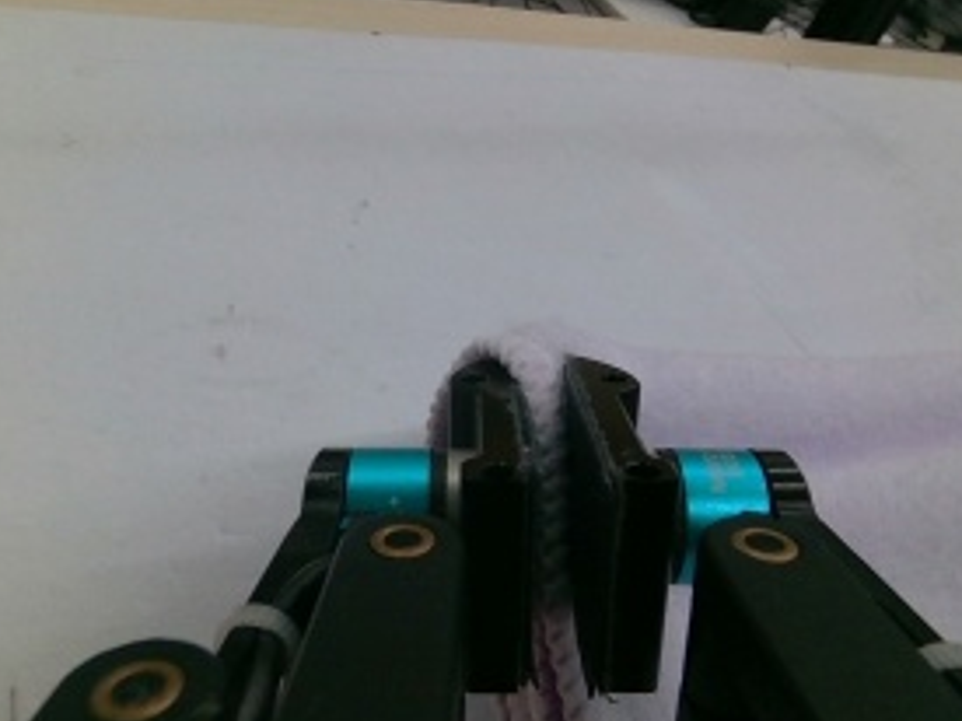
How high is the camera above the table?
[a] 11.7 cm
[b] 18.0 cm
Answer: a
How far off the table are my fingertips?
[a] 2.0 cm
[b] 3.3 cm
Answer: b
